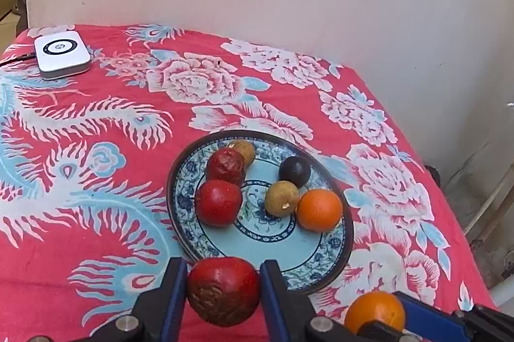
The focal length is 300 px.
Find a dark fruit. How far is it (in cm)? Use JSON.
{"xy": [296, 169], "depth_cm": 23.1}
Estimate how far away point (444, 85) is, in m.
0.530
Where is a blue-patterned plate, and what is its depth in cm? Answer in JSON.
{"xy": [312, 258], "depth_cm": 20.7}
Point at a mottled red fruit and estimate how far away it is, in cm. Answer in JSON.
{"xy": [223, 287], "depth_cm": 10.9}
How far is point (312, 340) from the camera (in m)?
0.073
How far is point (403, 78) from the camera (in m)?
0.512
